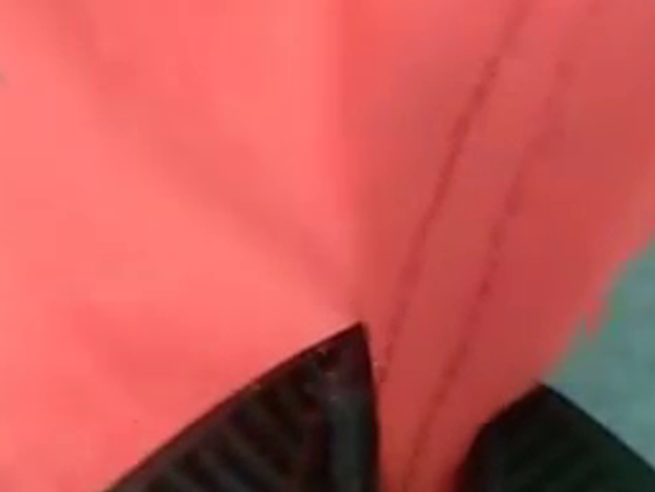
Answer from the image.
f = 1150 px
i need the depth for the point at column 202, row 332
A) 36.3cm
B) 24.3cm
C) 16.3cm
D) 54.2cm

C

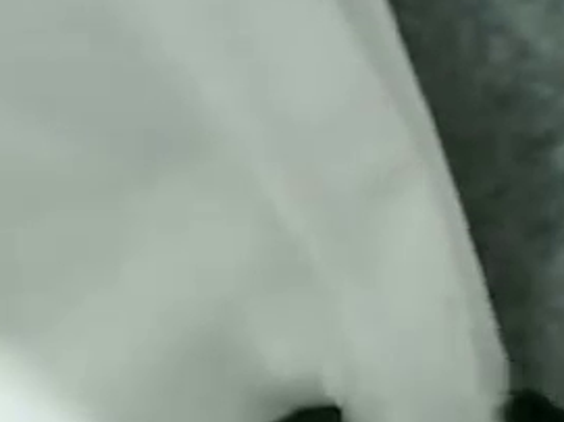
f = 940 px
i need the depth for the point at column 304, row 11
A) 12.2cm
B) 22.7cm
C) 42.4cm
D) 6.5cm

A

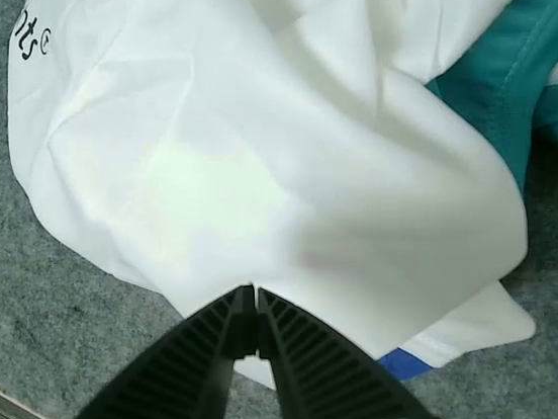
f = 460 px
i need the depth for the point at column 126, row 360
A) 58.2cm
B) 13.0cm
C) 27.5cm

C

